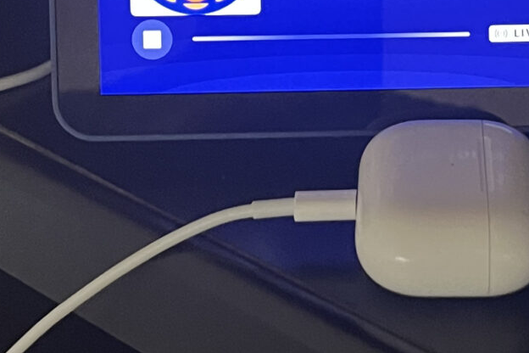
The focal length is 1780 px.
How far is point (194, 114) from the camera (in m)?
0.470
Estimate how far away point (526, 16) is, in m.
0.466
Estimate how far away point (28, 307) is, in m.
0.534
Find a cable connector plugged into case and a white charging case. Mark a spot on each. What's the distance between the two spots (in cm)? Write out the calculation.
Cable connector plugged into case: at (325, 205), depth ~ 44.1 cm
White charging case: at (452, 210), depth ~ 41.7 cm
Offset in the image plane ~ 3.0 cm
Depth offset = 44.1 - 41.7 = 2.4 cm
Distance = sqrt(offset in the image plane**2 + depth offset**2) = sqrt(3.0**2 + 2.4**2) = 3.8 cm
